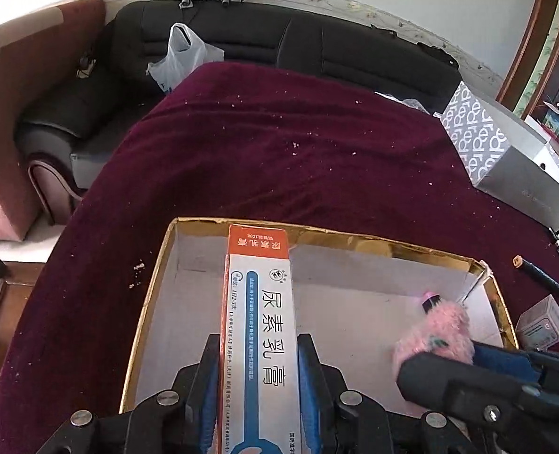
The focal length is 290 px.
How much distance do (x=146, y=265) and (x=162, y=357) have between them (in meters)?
0.06

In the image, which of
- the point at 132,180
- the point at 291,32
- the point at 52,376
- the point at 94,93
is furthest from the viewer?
the point at 291,32

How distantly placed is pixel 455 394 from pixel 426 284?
0.12 meters

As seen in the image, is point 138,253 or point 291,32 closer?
point 138,253

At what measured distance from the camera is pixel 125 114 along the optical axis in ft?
3.11

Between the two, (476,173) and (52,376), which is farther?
(476,173)

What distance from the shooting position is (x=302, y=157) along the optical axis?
27.9cm

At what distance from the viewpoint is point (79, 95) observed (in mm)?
814

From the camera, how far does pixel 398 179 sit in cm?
29.7

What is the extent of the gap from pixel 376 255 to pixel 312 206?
0.263 ft

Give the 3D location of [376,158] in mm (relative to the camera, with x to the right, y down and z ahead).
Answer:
(110, -81, 314)

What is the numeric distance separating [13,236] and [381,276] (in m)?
1.32

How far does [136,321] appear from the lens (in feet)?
0.44

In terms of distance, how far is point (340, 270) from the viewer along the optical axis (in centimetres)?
16.9

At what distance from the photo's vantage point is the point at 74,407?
0.09 m

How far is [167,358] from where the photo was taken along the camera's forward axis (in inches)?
4.93

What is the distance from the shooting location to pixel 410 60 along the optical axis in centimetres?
112.3

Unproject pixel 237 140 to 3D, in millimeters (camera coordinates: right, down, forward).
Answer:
(-40, -85, 272)

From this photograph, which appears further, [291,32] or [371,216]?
[291,32]

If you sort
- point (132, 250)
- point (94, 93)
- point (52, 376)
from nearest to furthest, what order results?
point (52, 376) → point (132, 250) → point (94, 93)

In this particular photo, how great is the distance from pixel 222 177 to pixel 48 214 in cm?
114.6

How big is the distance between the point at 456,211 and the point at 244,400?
311 mm

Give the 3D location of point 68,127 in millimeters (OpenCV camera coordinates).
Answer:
(-678, -364, 733)
